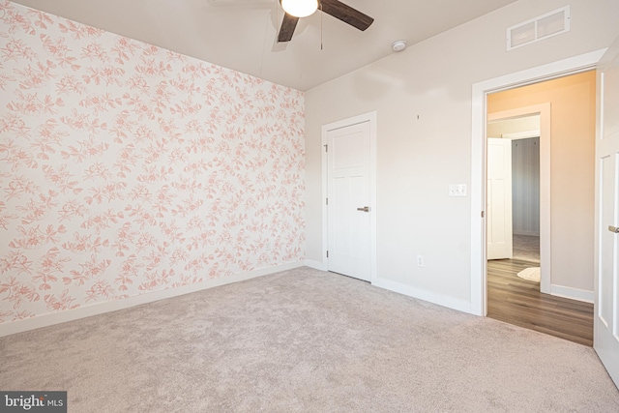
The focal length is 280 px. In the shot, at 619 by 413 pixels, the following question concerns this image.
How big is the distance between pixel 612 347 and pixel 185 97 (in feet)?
13.9

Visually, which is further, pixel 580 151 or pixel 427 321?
pixel 580 151

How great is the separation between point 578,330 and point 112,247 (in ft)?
14.2

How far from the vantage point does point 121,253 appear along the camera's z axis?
2.87 meters

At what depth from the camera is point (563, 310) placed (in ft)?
8.83

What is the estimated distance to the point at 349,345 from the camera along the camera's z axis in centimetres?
209

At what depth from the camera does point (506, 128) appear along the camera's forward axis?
547cm

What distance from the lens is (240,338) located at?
2234mm

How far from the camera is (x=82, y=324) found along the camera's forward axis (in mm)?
2520

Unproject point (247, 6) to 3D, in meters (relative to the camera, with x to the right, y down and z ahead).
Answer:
(-0.54, -1.73, 2.39)

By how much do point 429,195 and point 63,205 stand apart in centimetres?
358

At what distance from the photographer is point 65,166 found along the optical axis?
2.57 meters

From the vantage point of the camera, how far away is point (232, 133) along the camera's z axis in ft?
12.0

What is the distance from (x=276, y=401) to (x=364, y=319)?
1.22 metres

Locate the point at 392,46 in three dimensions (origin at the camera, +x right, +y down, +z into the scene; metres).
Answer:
(0.91, -1.75, 3.03)

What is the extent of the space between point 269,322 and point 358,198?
6.49 feet

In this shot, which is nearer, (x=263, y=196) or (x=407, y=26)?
(x=407, y=26)

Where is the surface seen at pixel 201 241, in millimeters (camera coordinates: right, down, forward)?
(-1333, 430, 3422)

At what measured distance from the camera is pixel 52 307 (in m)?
2.53

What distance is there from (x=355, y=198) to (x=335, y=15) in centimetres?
222
